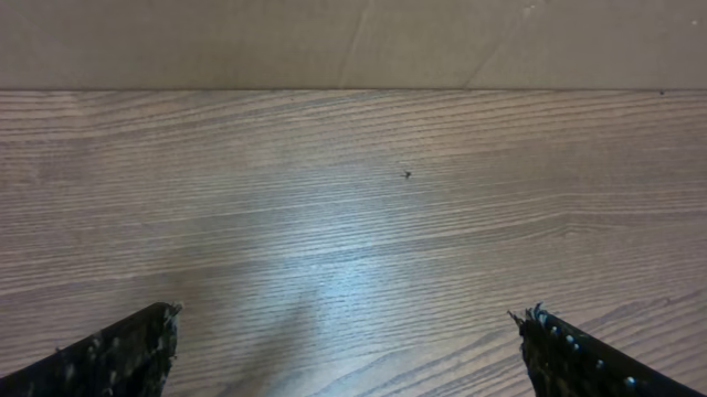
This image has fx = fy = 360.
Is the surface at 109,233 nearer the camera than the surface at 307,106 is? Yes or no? Yes
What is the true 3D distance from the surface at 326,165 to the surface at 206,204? Taking depth into account, the surface at 326,165 and the surface at 206,204 are 113 millimetres apart.
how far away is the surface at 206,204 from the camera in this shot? The surface at 206,204 is at a depth of 307 millimetres.
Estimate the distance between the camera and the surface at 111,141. The photo places the surface at 111,141 at a depth of 303 millimetres.
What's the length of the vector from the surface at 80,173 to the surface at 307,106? Going straight from the surface at 80,173 to the surface at 307,106 covers 202 millimetres.
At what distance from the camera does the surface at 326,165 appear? Relative to the camera, the surface at 326,165 sits at a depth of 342 millimetres.
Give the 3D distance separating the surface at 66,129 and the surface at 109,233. Measured in 3D, the distance from the surface at 66,129 to the surface at 109,233 is 98 millimetres.
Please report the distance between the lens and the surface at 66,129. Along the camera's viewing axis, the surface at 66,129 is 298 millimetres out.
